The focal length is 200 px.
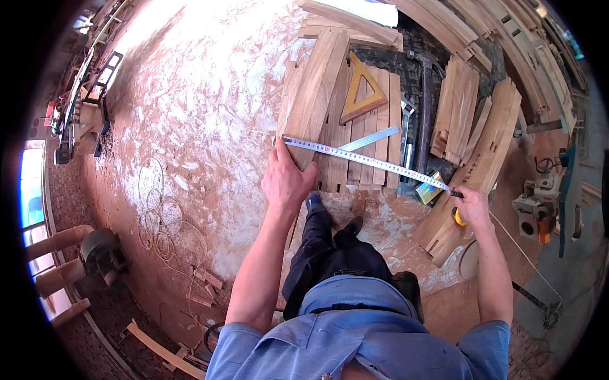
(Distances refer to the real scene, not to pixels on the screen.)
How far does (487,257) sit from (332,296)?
0.345 m

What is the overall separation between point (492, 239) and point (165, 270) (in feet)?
7.348

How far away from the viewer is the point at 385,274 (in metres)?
0.497

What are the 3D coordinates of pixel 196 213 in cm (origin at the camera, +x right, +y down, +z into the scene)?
(-95.8, 15.1, 129.0)

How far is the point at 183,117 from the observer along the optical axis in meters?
1.168

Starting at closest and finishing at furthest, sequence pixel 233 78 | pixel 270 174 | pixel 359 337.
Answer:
1. pixel 359 337
2. pixel 270 174
3. pixel 233 78

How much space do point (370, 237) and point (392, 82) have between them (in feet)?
3.349

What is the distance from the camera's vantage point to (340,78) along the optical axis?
1.453ft

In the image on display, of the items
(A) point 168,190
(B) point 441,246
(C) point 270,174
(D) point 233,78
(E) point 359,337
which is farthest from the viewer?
(A) point 168,190

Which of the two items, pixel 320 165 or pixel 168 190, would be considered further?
pixel 168 190

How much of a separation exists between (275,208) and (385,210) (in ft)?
3.370

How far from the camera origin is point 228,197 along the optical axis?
1.266 meters

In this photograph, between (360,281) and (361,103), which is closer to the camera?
(360,281)

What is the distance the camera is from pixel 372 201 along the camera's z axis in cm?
123.3

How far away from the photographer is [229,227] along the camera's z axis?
1300mm

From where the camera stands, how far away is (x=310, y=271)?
516 mm

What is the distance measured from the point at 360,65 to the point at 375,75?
0.049 meters

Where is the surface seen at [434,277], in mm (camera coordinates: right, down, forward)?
(897, 656, 1244)

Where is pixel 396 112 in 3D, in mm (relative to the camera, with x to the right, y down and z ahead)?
(198, -212, 448)

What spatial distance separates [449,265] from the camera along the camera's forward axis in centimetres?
123.2

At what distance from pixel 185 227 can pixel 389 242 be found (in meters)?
1.572

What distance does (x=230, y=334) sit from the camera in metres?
0.221

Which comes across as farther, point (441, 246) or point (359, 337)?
point (441, 246)
